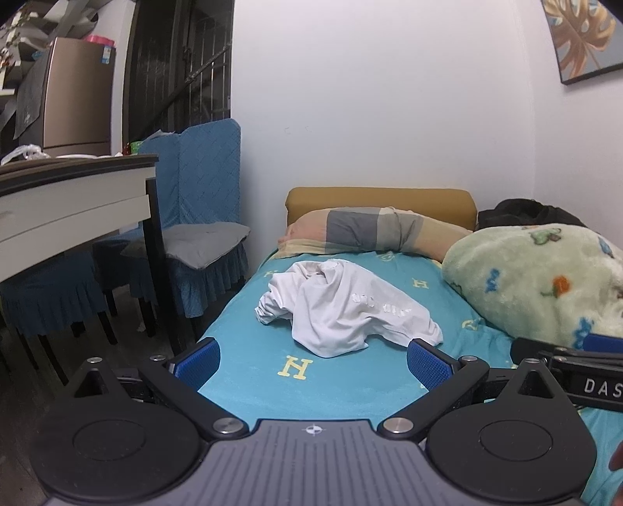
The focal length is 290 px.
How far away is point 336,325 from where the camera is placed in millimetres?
440

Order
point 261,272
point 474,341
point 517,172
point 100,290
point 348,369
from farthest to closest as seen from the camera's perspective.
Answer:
1. point 517,172
2. point 100,290
3. point 261,272
4. point 474,341
5. point 348,369

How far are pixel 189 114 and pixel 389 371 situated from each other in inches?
67.65

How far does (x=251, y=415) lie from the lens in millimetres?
322

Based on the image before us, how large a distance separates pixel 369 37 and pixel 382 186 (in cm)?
76.7

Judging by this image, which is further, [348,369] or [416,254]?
[416,254]

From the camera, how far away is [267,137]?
130.0 cm

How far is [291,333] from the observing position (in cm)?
49.6

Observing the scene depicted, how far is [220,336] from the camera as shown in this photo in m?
0.50

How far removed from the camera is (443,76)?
1.03 m

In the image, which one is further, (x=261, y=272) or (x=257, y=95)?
(x=257, y=95)

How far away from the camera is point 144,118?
1.45m

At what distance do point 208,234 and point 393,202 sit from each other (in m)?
0.77

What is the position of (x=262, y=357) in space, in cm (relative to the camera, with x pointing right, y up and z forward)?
(-8.1, -13.4, 43.7)

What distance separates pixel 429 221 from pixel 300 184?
67.5 centimetres

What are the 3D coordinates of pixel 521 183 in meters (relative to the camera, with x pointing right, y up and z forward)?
(1.020, 0.433, 1.115)

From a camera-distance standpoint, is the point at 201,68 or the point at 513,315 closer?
the point at 513,315

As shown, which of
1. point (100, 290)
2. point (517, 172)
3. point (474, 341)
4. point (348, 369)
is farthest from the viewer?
point (517, 172)

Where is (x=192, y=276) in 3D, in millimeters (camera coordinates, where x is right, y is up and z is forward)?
(-427, -17, 959)

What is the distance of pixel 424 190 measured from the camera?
3.932 feet

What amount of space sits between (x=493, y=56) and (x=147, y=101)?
2.03 metres

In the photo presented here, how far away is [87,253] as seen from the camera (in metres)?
0.89

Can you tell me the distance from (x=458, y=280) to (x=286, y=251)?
0.52 m
